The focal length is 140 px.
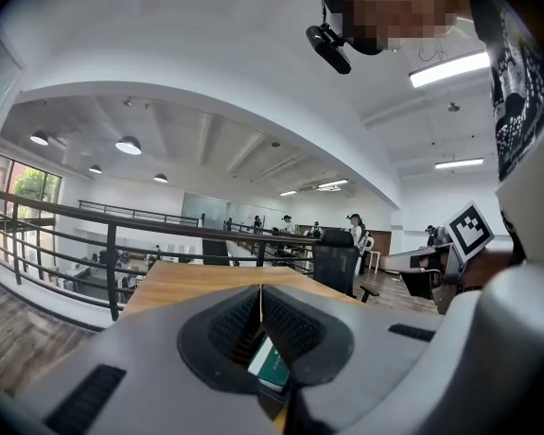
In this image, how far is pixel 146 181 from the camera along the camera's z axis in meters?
4.67

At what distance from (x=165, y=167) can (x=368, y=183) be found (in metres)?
7.09

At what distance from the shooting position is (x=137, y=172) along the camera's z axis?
4407mm

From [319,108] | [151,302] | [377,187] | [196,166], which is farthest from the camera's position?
[196,166]

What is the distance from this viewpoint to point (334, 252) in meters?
1.40

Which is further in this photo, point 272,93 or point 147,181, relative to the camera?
point 147,181

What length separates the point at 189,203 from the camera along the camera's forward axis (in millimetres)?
5692

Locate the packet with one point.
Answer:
[269,364]

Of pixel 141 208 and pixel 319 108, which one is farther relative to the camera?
pixel 141 208

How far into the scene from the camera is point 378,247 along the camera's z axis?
4300mm

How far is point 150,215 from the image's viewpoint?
16.154 ft

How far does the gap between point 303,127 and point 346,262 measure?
5.251 ft

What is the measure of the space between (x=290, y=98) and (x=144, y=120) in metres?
4.20

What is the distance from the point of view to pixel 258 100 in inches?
49.03

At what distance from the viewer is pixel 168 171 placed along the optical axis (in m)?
5.10

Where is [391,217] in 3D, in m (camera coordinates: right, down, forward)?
(3.964, 0.020, 4.065)

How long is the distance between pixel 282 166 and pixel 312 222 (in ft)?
9.03

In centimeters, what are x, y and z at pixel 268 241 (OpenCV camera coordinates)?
(-3.5, 22.9, 134.2)
